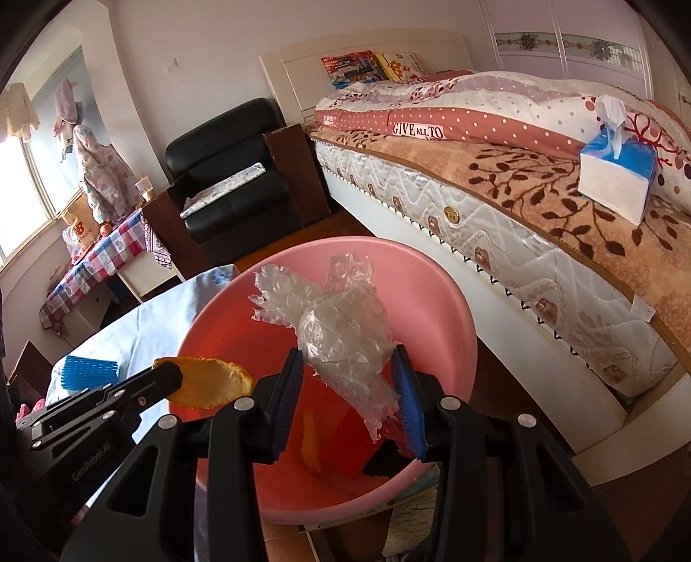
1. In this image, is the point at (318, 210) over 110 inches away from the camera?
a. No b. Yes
a. No
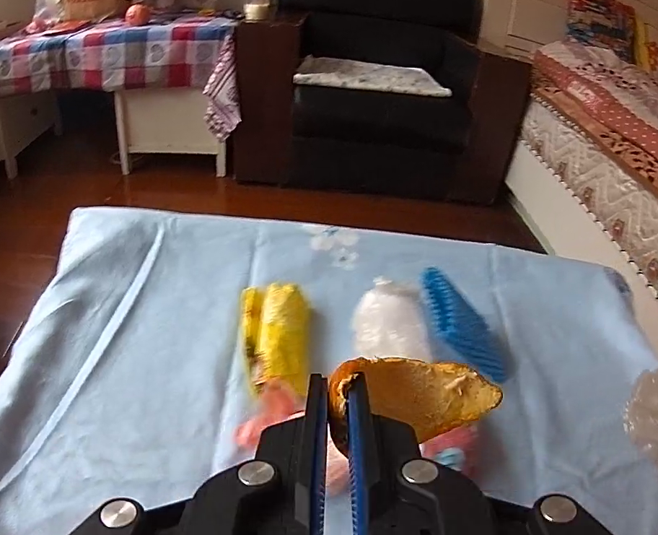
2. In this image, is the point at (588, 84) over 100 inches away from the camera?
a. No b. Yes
a. No
